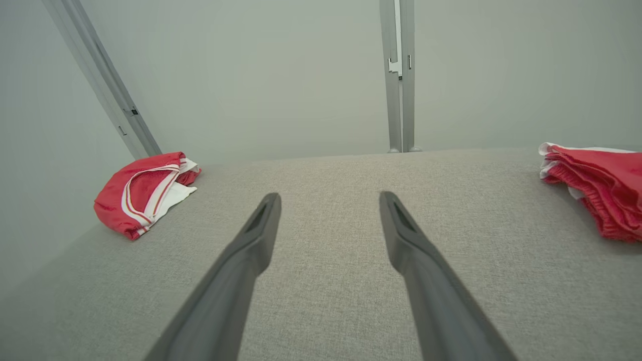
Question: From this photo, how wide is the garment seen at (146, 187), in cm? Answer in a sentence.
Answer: From the image, the width of the garment seen at (146, 187) is estimated at 19.3 cm.

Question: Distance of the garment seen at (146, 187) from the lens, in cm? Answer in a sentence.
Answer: From the viewpoint of this photo, the garment seen at (146, 187) is 47.8 cm away.

